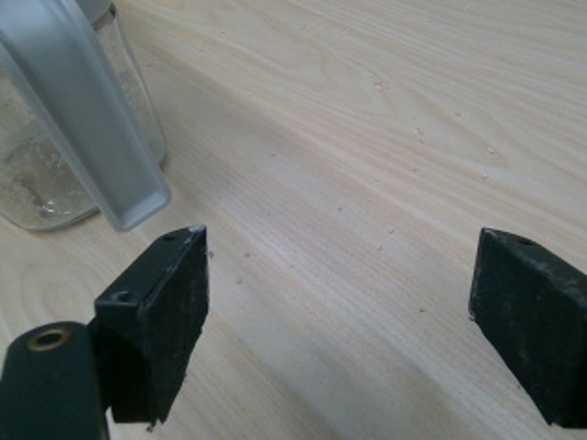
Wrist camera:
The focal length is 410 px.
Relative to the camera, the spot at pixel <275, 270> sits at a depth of 14.9 cm.
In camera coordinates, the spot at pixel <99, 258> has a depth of 15.5 cm.
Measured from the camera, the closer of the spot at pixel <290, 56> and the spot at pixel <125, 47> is the spot at pixel <125, 47>.
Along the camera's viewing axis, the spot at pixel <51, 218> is 15.8 cm out.
